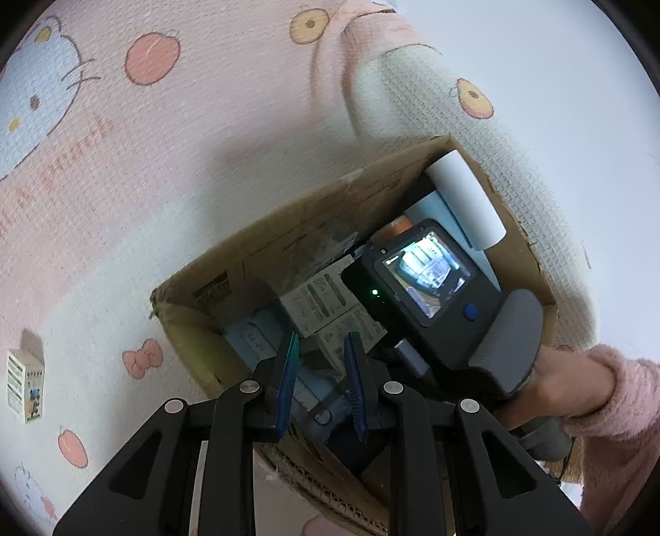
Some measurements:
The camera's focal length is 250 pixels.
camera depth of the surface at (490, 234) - 20.6 cm.
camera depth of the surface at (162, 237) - 26.1 cm.
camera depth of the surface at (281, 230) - 13.2 cm.
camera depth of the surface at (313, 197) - 13.0 cm.
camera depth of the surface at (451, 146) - 20.9 cm.
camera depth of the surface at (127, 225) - 24.0 cm.
